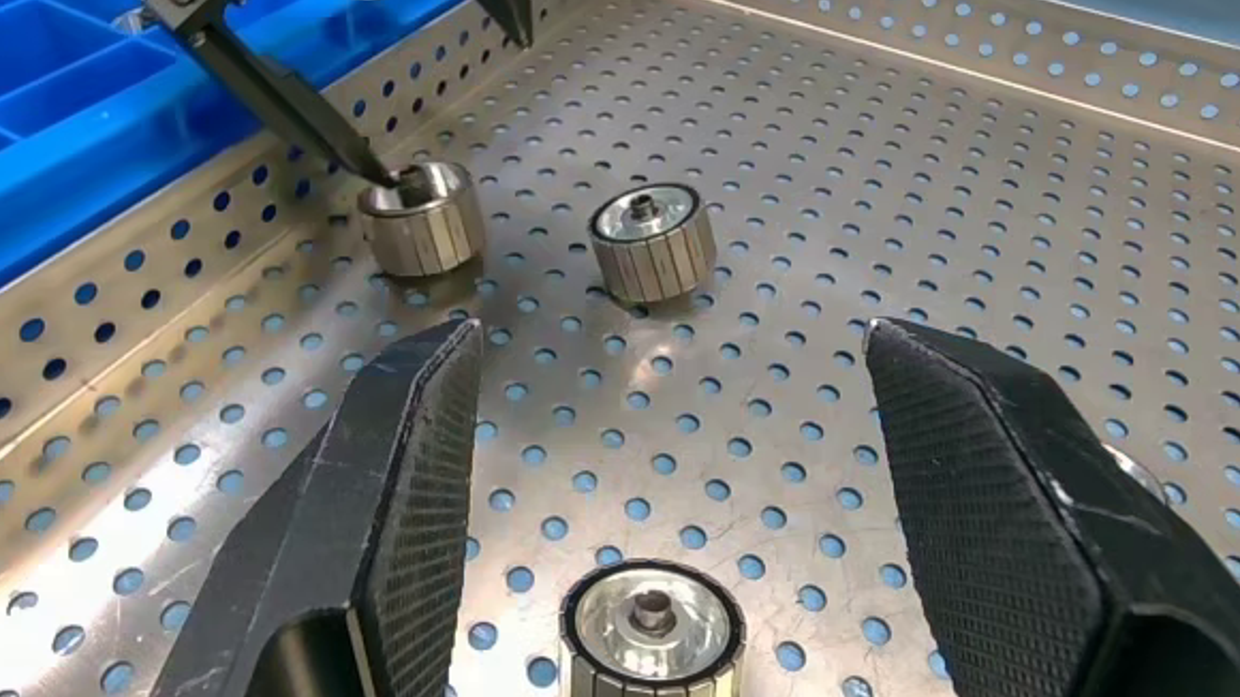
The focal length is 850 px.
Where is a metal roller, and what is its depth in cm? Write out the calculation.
Location: (655, 636)
Opposite edges: (561, 664), (740, 664)
Span in the image = 740 - 561 = 179 px
Real span ~ 3.3 cm
Distance from the camera = focal length * real span / span in the image = 850 * 3.3 / 179 = 15.7 cm
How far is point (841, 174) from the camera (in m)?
0.314
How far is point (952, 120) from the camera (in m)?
0.346
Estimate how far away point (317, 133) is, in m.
0.235
